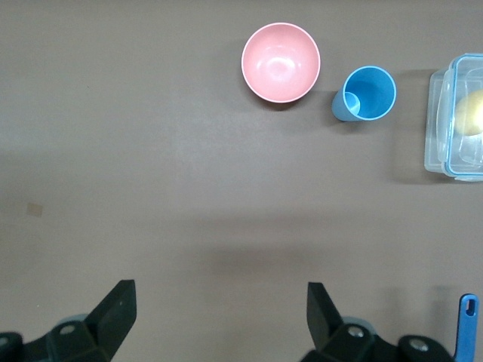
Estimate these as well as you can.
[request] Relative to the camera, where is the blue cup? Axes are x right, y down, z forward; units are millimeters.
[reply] (219, -158, 518)
